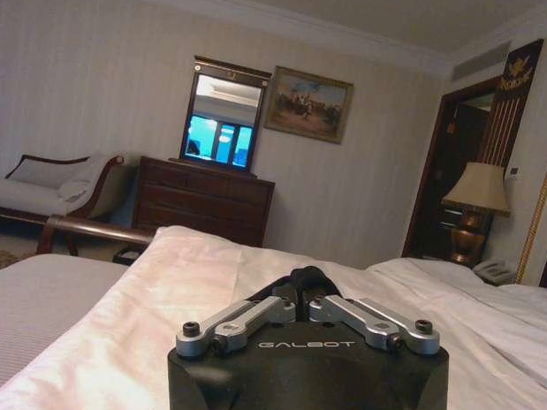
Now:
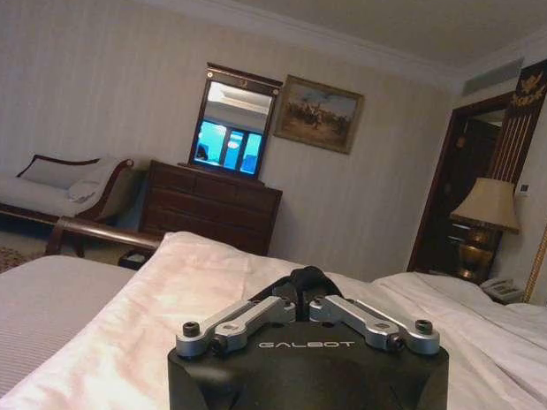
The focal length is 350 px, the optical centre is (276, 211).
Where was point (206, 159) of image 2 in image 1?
[198, 154]
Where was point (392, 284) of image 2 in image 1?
[386, 271]
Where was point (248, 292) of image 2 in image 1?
[244, 283]
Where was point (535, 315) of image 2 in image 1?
[527, 294]
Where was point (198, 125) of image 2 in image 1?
[188, 120]
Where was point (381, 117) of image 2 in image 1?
[371, 105]
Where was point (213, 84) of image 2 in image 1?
[201, 77]
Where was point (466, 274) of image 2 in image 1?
[459, 258]
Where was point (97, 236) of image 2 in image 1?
[89, 233]
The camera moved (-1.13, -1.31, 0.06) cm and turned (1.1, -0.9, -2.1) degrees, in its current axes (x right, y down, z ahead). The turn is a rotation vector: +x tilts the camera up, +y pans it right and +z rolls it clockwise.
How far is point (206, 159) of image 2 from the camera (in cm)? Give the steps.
In image 1: (198, 154)
Lens distortion: small
With the camera's turn undone = (198, 154) rotated by (-1.1, 0.9, 2.1) degrees = (206, 158)
Parallax in y = 158 - 159 = -1 px, too small to triangulate
Depth ≈ 330.8 cm
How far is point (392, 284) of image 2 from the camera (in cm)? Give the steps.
In image 1: (386, 271)
Lens distortion: small
With the camera's turn undone = (386, 271) rotated by (-1.1, 0.9, 2.1) degrees = (390, 282)
Parallax in x = 390 - 392 = -2 px, too small to triangulate
Depth ≈ 160.7 cm
